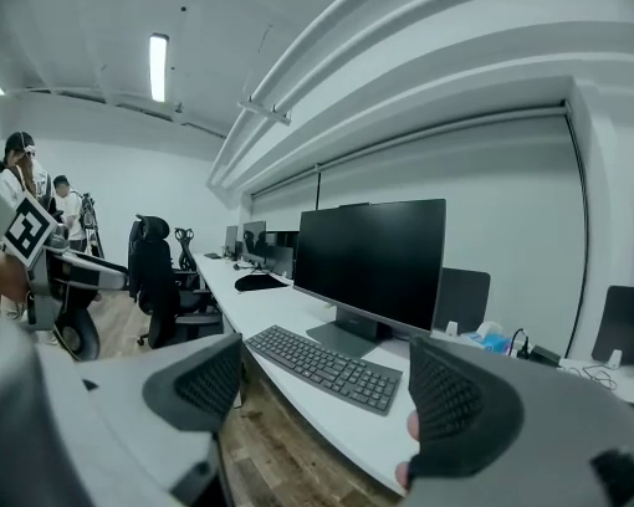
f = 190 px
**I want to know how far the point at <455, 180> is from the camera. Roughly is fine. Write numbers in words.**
Seventy-nine centimetres

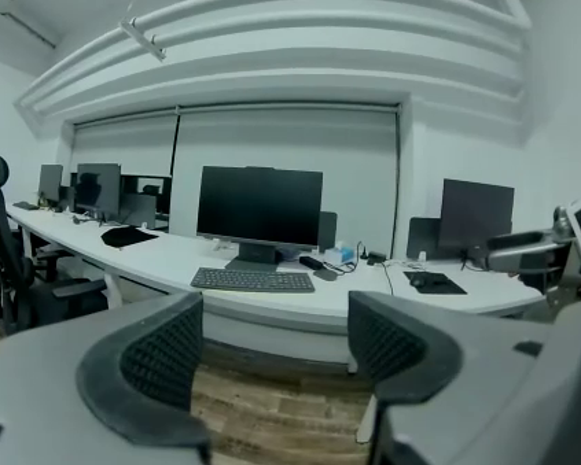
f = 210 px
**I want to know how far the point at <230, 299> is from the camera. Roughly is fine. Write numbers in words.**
Sixty-six centimetres

